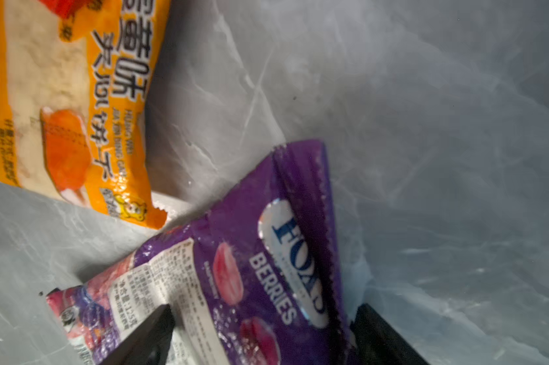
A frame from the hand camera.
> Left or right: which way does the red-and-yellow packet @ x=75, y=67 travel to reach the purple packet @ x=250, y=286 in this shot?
Right.
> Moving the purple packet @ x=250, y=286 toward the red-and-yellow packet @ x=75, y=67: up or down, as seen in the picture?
Up.
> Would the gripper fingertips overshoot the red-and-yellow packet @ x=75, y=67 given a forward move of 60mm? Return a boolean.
True
